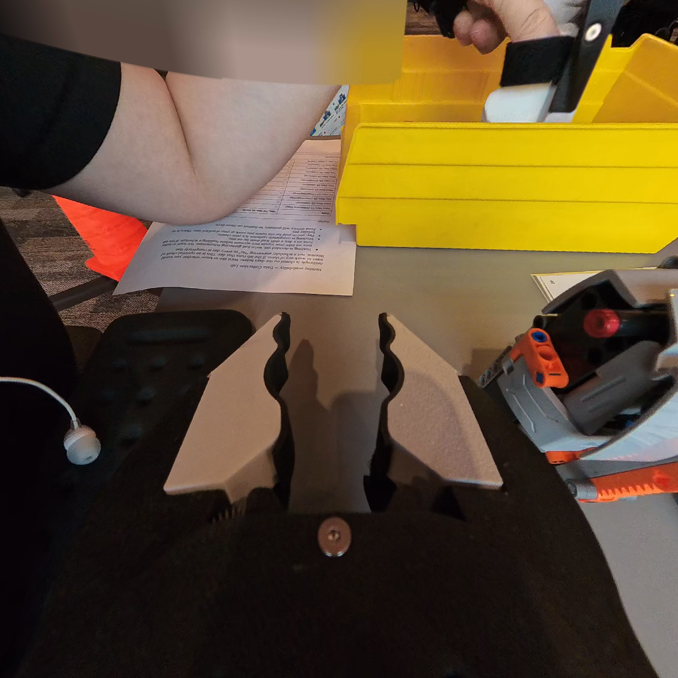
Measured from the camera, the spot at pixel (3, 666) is 10.3 centimeters away.
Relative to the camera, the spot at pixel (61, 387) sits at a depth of 16.7 centimeters.
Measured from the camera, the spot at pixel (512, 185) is 20.2 centimeters away.
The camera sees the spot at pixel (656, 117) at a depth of 25.7 centimeters.
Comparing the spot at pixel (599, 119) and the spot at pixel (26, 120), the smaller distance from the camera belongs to the spot at pixel (26, 120).
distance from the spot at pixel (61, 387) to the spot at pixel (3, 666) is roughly 11.8 centimeters
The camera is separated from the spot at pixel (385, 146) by 18.3 centimeters.
